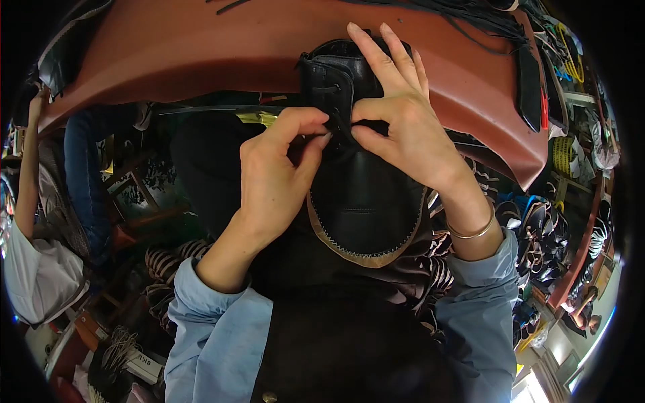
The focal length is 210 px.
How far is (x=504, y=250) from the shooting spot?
150 millimetres

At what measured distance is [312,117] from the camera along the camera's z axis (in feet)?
0.48

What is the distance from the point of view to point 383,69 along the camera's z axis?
0.13 meters

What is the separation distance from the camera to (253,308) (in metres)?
0.19

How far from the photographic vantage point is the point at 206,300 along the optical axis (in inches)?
7.81

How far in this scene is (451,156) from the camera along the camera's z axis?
13.3 centimetres

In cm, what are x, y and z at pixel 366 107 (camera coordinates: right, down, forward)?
(4.4, -8.5, 14.7)

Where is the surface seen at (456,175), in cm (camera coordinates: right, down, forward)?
(11.7, -3.1, 13.6)

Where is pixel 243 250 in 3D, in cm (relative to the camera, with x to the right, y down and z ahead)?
(-6.2, 3.5, 18.0)

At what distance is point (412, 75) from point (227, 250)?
23.4cm

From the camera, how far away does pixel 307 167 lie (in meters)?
0.17

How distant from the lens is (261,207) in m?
0.16

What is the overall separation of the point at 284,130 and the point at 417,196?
185mm

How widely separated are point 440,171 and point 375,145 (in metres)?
0.06

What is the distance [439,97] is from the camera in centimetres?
19.1

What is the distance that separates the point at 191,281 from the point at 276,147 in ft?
0.61

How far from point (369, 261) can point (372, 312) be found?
0.316 feet

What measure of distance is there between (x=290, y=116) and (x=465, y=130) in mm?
344
